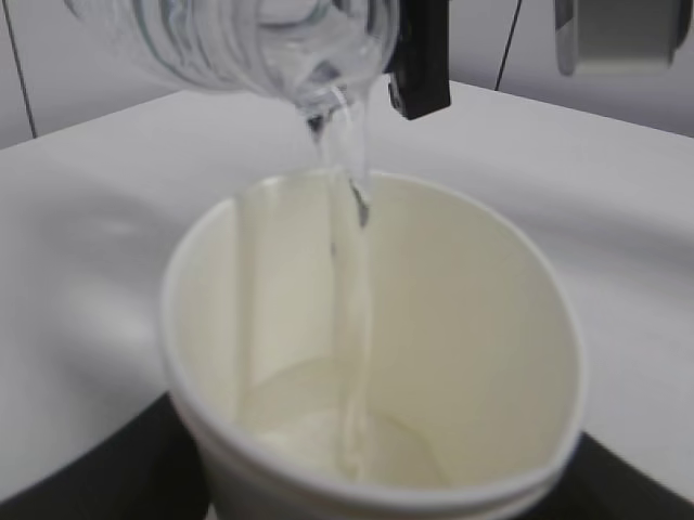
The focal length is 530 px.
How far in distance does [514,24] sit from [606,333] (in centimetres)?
45.9

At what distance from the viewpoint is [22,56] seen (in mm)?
375

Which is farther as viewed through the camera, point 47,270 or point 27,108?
point 27,108

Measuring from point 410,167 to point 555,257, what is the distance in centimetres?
13.6

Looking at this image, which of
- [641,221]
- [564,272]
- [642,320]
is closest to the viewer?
[642,320]

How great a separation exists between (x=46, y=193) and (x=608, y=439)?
0.321 meters

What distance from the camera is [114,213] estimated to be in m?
0.309

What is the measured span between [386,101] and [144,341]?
0.387 meters

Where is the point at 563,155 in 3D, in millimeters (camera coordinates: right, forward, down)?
(187, 463, -75)

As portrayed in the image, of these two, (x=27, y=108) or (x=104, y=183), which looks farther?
(x=27, y=108)

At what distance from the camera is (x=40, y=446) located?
183 mm

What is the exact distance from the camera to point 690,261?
1.087ft

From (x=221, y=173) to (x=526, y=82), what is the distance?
423mm

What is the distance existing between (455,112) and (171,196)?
0.316 metres

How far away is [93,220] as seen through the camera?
30.2cm

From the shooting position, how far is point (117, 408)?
19.8 centimetres

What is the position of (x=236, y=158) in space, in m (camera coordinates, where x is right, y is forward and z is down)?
(-0.081, 0.391, -0.061)

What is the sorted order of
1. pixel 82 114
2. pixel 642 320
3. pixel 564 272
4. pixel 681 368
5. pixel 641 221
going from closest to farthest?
1. pixel 681 368
2. pixel 642 320
3. pixel 564 272
4. pixel 641 221
5. pixel 82 114

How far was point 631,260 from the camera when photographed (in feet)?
1.069

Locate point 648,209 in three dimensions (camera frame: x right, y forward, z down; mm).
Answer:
(218, 388, -24)

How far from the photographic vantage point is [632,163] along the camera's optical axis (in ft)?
1.521

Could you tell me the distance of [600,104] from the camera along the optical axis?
1.978ft

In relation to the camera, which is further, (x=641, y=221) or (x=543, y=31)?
(x=543, y=31)
